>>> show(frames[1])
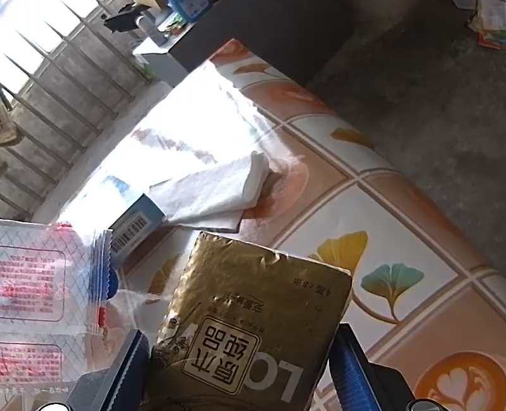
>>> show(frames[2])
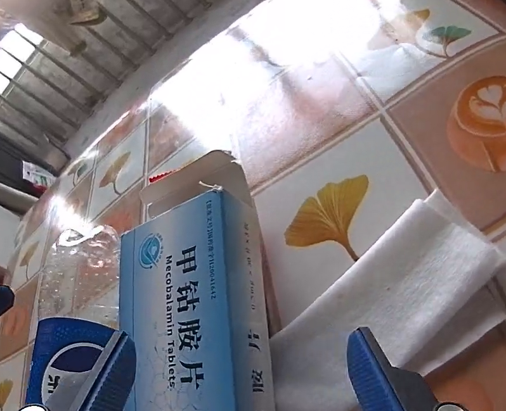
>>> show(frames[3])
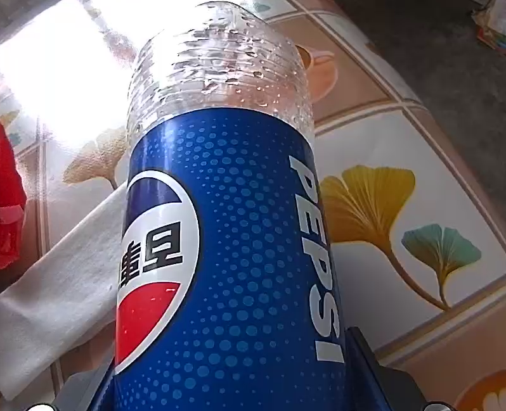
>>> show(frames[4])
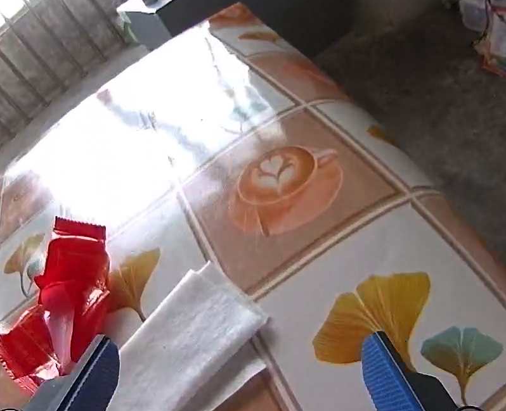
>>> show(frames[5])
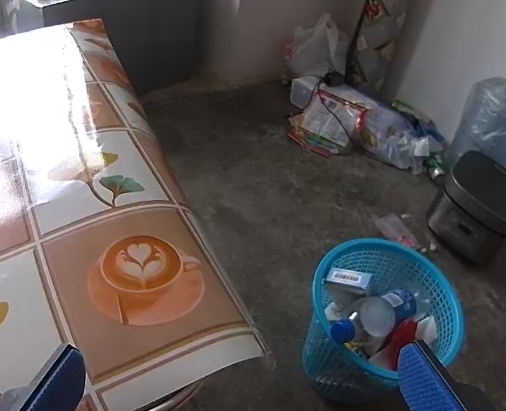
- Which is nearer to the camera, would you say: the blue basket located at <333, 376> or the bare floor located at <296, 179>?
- The blue basket.
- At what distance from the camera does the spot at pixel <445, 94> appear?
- 51.3 in.
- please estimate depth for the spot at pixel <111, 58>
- 17.6 in.
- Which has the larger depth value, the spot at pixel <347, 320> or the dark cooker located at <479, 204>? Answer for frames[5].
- The dark cooker located at <479, 204>.
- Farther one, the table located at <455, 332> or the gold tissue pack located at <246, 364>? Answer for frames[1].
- The table.
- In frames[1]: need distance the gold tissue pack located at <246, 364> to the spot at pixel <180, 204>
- 9.7 in.
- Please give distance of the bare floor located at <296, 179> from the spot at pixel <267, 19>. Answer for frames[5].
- 25.6 in.
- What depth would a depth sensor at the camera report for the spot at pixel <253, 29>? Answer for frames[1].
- 40.9 in.
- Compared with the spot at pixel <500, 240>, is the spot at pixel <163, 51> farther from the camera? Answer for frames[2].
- Yes.
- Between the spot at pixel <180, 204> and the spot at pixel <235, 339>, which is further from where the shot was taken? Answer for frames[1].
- The spot at pixel <180, 204>.
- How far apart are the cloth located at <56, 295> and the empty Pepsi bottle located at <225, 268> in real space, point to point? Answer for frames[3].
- 5.0 in.
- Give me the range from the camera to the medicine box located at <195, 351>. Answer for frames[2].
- 6.0 in.
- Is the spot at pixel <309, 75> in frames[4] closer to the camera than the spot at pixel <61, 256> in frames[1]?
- No.
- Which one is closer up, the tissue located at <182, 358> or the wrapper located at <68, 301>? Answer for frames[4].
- The tissue.
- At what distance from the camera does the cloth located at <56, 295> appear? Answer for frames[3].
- 6.6 in.
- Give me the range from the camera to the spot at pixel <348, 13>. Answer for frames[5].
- 57.0 in.
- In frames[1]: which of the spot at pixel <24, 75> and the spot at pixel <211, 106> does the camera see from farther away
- The spot at pixel <24, 75>.
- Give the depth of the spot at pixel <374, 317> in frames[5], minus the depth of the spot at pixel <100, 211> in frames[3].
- 12.6 in.
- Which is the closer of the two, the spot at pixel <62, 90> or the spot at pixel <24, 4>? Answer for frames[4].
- The spot at pixel <24, 4>.
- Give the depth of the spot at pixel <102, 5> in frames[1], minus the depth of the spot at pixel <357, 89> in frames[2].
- 67.0 in.
